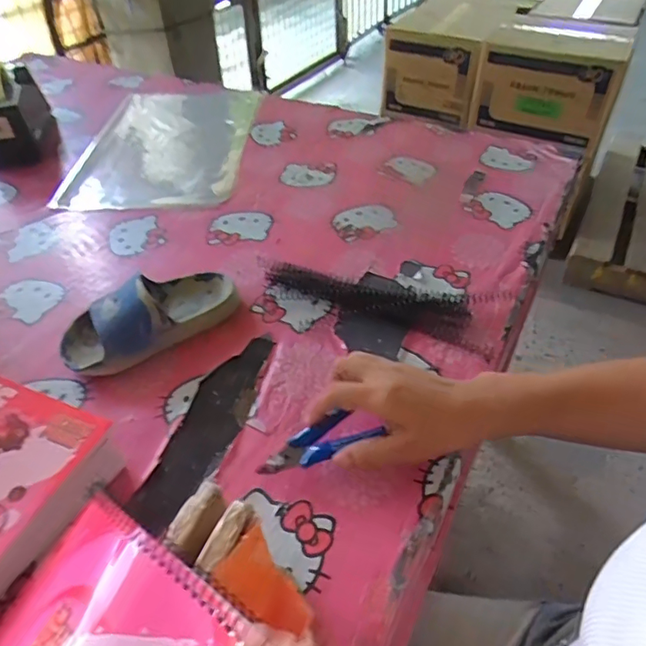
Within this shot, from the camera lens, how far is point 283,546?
37.3cm

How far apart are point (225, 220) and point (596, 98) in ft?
4.325

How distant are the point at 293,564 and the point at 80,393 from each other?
0.852 feet

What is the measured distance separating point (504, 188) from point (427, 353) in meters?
0.338

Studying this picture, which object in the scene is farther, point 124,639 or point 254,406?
point 254,406

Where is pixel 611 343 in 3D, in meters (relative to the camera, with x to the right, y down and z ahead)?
(0.870, 0.061, 1.562)

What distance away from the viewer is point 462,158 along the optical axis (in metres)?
0.772

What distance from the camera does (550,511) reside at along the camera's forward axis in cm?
126.6

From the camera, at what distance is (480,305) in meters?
0.517

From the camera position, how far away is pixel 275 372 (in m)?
0.487

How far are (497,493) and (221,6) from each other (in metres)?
2.459

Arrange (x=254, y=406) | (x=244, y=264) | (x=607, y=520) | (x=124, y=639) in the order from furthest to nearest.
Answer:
(x=607, y=520) > (x=244, y=264) > (x=254, y=406) > (x=124, y=639)

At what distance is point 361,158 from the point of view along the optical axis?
0.783 m

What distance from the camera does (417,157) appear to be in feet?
2.549

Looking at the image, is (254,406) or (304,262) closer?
(254,406)

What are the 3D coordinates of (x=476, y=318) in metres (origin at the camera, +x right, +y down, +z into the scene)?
(0.152, -0.004, 0.515)

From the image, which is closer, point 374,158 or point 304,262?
point 304,262

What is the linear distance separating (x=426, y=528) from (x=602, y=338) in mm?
1430

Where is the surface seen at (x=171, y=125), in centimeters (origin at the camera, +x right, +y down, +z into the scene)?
(-25.3, -32.8, 86.3)

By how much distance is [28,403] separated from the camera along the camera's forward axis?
1.377 feet

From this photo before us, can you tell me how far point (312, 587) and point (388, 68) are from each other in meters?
1.880

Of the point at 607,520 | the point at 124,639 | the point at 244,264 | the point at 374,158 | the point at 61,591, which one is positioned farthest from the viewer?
the point at 607,520

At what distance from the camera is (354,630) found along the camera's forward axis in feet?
1.099
